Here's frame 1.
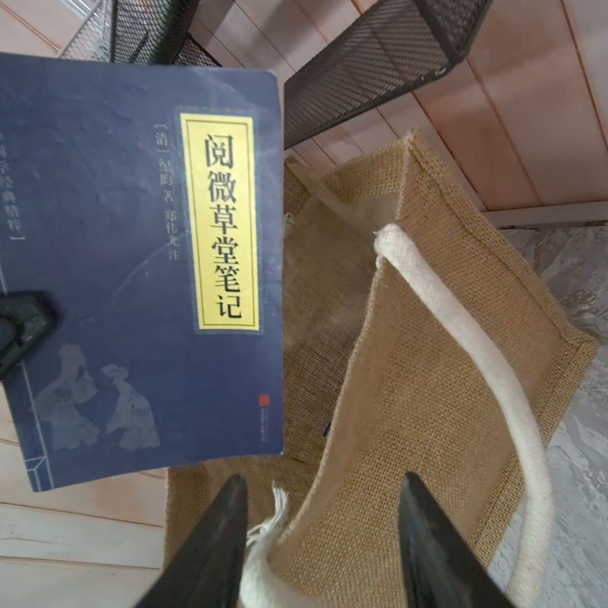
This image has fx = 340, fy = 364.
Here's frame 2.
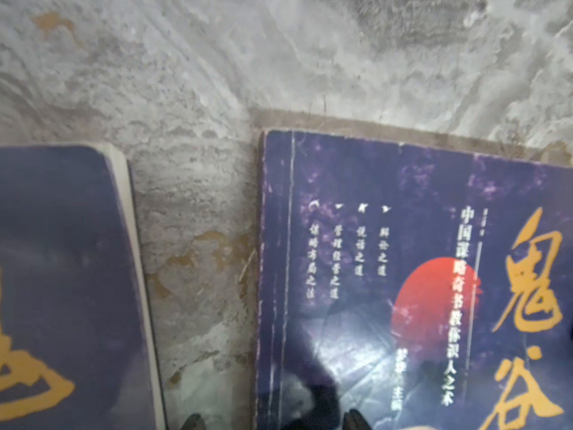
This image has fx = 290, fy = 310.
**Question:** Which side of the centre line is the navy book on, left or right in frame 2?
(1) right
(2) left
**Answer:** (1) right

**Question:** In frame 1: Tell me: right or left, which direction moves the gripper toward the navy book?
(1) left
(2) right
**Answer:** (1) left

